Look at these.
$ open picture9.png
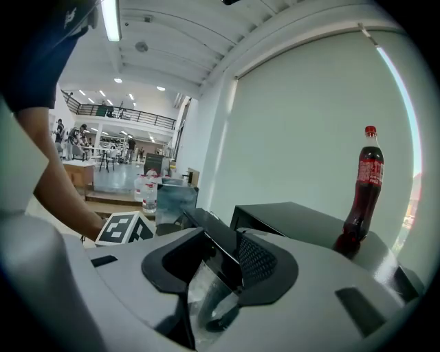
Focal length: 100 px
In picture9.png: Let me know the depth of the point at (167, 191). 114 cm
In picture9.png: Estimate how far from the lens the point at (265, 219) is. 18 cm
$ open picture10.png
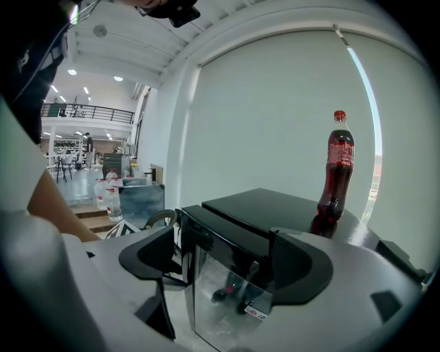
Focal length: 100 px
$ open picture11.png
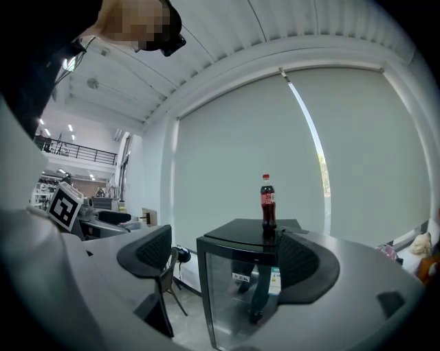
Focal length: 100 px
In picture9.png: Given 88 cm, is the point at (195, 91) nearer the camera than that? No
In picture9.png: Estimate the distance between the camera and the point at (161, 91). 437 cm
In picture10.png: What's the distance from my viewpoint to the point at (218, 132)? 90 cm
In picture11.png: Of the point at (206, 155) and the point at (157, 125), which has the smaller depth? The point at (206, 155)
